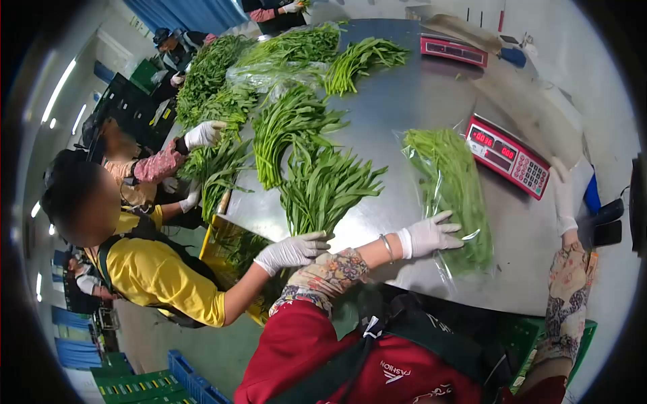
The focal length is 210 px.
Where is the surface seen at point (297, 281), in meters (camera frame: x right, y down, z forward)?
(-0.054, 0.128, 0.324)

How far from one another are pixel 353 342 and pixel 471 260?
0.349 metres

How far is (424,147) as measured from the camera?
18.87 inches

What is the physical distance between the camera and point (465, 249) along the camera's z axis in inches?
14.98

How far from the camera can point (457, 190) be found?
15.27 inches

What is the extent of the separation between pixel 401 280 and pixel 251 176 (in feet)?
1.908

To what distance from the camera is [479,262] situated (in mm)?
372

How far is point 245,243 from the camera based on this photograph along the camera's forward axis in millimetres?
1152

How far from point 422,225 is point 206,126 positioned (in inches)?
25.79

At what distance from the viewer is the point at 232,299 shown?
0.410 m

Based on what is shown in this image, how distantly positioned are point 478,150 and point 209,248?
4.214ft

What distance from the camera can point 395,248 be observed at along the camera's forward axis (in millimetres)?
361

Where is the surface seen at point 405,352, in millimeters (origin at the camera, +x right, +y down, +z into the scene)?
(91, 177, 189)

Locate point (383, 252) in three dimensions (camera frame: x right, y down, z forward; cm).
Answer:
(9.9, 8.9, 37.0)

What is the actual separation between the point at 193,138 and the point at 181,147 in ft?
0.194

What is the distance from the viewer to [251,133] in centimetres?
75.9

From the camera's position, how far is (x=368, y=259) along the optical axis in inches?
14.43

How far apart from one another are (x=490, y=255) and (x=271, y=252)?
0.517m
